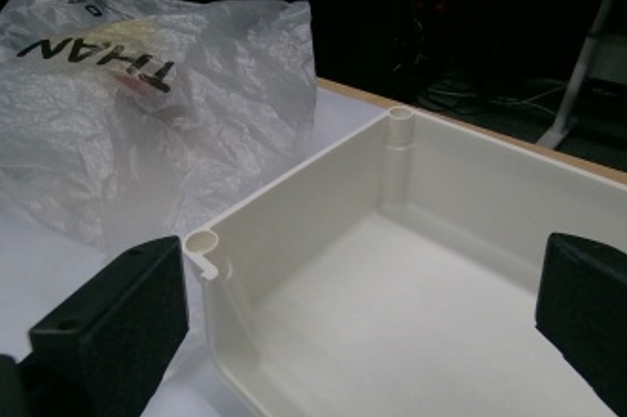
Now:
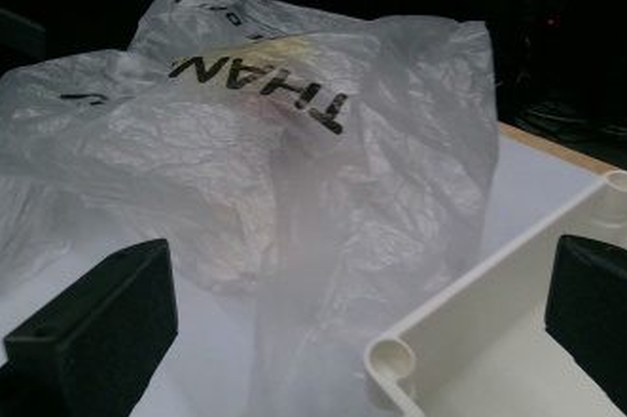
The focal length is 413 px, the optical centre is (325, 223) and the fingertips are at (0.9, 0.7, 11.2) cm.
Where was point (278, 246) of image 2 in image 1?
[117, 177]
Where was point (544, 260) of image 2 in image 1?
[349, 180]
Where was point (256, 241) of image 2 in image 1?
[97, 174]
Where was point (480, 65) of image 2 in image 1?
[300, 35]
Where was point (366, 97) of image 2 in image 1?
[193, 63]
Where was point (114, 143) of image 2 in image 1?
out of view
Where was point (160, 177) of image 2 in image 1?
[14, 136]
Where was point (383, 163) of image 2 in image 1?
[208, 113]
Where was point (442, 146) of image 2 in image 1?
[260, 98]
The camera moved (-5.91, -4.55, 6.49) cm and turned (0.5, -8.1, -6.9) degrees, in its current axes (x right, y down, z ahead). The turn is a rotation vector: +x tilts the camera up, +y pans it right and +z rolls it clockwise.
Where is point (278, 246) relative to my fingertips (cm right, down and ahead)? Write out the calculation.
Same point in image 1: (117, 177)
Lens distortion: small
Without the rotation = (117, 177) rotated by (-0.5, 8.1, 6.9) degrees = (192, 163)
Disparity in x = 192 − 278 = -86 px
Pixels from centre = 192 − 325 = -133 px
Depth = (focal length × move right − pixels from centre × move ahead) ÷ disparity = (413 × (-5.91) − (-133) × 6.49) ÷ (-86) = (-2440.83 − (-863.17)) ÷ (-86) = -1577.66 ÷ (-86) = 18.3 cm
Right of the camera = (x − centre x) × depth ÷ focal length = (278 − 325) × 18.3 ÷ 413 = -2.1 cm
Down from the camera = (y − centre y) × depth ÷ focal length = (246 − 223) × 18.3 ÷ 413 = 1.0 cm
From the fingertips = (right, down, depth) − fingertips = (-2.1, 1.0, 18.3) − (0.9, 0.7, 11.2) = (-3.0, 0.3, 7.1) cm
Is that point where the fingertips would close? no
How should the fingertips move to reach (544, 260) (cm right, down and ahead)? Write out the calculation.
Same point in image 1: (349, 180)
Lens distortion: small
Without the rotation = (349, 180) rotated by (-0.5, 8.1, 6.9) degrees = (413, 190)
Disparity in x = 413 − 544 = -131 px
Pixels from centre = 413 − 325 = 88 px
Depth = (focal length × move right − pixels from centre × move ahead) ÷ disparity = (413 × (-5.91) − 88 × 6.49) ÷ (-131) = (-2440.83 − 571.12) ÷ (-131) = -3011.95 ÷ (-131) = 23.0 cm
Right of the camera = (x − centre x) × depth ÷ focal length = (544 − 325) × 23.0 ÷ 413 = 12.2 cm
Down from the camera = (y − centre y) × depth ÷ focal length = (260 − 223) × 23.0 ÷ 413 = 2.1 cm
From the fingertips = (right, down, depth) − fingertips = (12.2, 2.1, 23.0) − (0.9, 0.7, 11.2) = (11.3, 1.4, 11.8) cm
Is that point where the fingertips would close? no
